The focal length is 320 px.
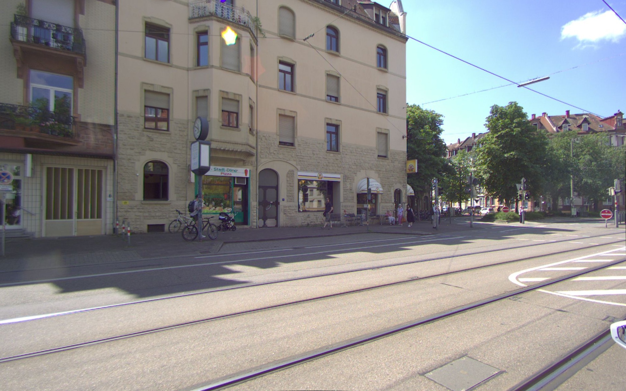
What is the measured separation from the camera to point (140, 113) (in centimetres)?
1619

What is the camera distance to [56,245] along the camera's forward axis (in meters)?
11.4

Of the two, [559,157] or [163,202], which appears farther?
[559,157]

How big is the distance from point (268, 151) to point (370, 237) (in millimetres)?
8360

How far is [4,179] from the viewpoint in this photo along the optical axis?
989cm

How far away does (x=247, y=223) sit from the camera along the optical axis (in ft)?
63.0

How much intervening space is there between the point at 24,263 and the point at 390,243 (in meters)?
11.8

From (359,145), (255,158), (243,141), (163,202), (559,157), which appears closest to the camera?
(163,202)

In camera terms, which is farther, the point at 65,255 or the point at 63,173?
the point at 63,173

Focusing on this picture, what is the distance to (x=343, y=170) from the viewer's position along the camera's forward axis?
23.6m

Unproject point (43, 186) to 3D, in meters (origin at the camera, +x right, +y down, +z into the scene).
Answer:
(-12.06, -0.46, 14.24)

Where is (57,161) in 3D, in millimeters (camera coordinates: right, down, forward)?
(-11483, -1577, 14303)

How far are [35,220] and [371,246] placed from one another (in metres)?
14.3

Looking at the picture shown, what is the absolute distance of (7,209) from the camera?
685 inches

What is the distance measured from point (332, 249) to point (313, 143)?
39.3ft

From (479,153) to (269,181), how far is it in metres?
29.8

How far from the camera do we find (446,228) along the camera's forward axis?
21284 mm

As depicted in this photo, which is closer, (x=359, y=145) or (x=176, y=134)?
(x=176, y=134)

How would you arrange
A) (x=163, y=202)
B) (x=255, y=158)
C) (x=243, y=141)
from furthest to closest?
(x=255, y=158)
(x=243, y=141)
(x=163, y=202)

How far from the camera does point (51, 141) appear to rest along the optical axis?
1423cm

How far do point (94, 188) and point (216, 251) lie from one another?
8219 mm

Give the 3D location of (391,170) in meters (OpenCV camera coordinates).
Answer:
(6.24, -2.18, 26.44)

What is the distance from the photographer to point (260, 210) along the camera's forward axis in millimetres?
20112
